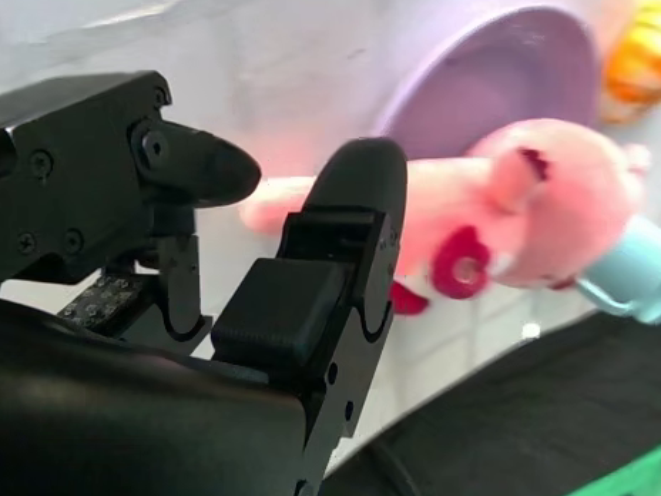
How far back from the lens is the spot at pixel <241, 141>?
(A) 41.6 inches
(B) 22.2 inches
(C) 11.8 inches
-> (C)
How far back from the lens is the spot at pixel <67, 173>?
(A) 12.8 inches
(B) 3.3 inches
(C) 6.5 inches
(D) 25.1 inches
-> (B)
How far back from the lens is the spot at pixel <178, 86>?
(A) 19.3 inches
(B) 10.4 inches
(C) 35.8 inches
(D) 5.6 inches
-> (B)
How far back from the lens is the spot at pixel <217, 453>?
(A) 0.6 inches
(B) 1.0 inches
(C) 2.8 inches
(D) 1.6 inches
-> (C)
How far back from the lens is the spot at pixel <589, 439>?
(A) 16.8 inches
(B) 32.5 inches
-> (B)
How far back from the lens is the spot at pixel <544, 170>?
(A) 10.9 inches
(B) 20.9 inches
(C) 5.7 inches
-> (A)
